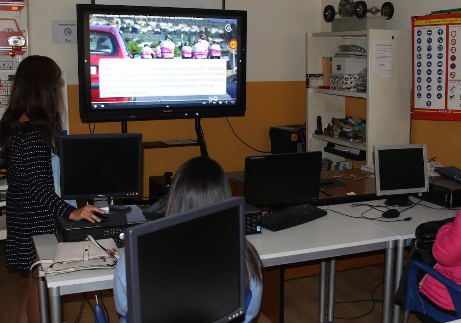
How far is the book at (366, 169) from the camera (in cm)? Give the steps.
Opposite edges: (360, 168), (374, 168)
Actual span ~ 10.8 cm
Apparent span = 374 - 360 = 14 px
Focal length ~ 510 px
Depth = focal length * actual span / apparent span = 510 * 10.8 / 14 = 393.4 cm
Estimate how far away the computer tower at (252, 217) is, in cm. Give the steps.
Opposite edges: (247, 203), (247, 234)
Actual span ~ 15.3 cm
Apparent span = 234 - 203 = 31 px
Depth = focal length * actual span / apparent span = 510 * 15.3 / 31 = 251.7 cm
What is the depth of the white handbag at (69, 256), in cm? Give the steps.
Opposite edges: (31, 265), (119, 255)
Actual span ~ 36.4 cm
Apparent span = sqrt((119 - 31)**2 + (265 - 255)**2) = 89 px
Depth = focal length * actual span / apparent span = 510 * 36.4 / 89 = 208.6 cm
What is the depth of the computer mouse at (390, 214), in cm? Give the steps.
Opposite edges: (381, 214), (400, 213)
Actual span ~ 10.3 cm
Apparent span = sqrt((400 - 381)**2 + (214 - 213)**2) = 19 px
Depth = focal length * actual span / apparent span = 510 * 10.3 / 19 = 276.5 cm
